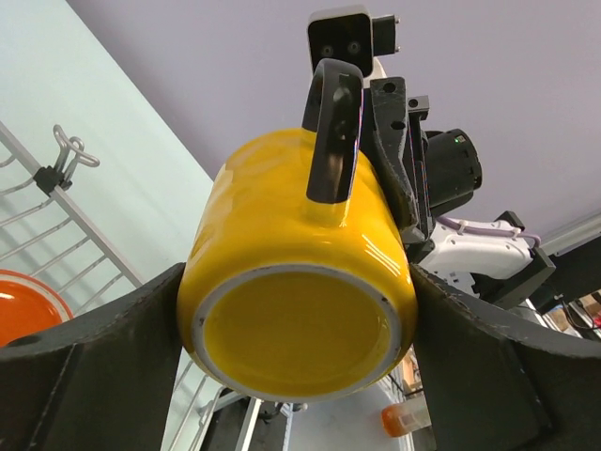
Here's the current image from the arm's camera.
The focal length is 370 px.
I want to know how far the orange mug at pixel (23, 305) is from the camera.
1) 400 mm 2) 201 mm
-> 2)
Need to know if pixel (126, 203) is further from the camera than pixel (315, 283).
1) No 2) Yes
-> 2)
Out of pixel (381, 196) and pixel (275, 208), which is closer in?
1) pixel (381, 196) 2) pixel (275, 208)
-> 2)
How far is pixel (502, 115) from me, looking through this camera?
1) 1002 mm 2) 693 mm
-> 2)
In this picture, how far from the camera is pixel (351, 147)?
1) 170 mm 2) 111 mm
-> 2)
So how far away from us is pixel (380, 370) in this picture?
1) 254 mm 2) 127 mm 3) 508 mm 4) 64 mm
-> 2)
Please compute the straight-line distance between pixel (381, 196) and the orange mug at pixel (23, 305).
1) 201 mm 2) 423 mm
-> 1)
